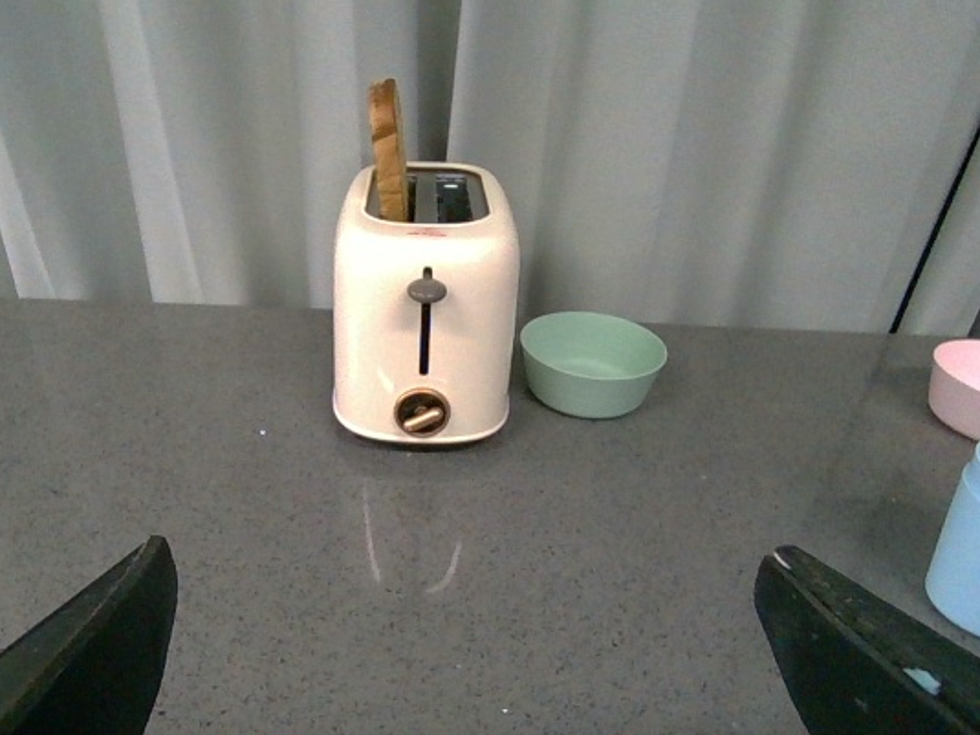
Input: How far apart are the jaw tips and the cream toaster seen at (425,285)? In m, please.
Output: about 0.369 meters
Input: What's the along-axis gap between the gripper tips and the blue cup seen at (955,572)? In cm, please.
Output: about 23.2 centimeters
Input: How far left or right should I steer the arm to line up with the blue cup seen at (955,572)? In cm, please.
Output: right: 30.9 centimeters
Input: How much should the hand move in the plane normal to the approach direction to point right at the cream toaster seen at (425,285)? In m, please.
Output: right: 0.011 meters / down: 0.089 meters
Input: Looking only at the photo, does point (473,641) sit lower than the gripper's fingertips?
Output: yes
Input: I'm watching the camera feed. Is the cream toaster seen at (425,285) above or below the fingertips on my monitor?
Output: above
